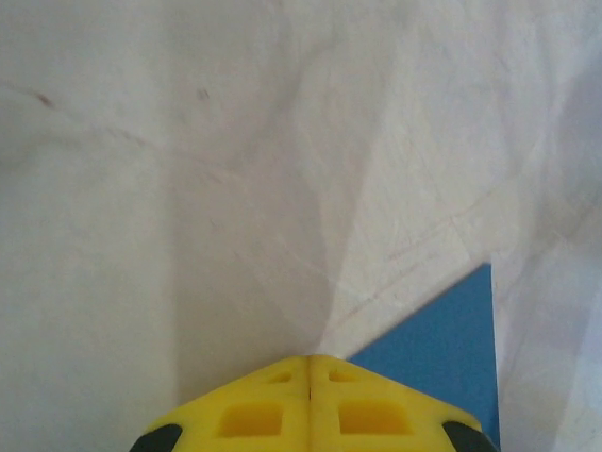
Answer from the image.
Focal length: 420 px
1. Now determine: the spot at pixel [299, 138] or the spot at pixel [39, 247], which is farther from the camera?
the spot at pixel [299, 138]
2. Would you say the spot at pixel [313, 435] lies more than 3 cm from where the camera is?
yes
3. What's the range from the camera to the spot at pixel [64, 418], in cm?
6.6 cm
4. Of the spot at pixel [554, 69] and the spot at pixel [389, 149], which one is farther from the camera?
the spot at pixel [554, 69]
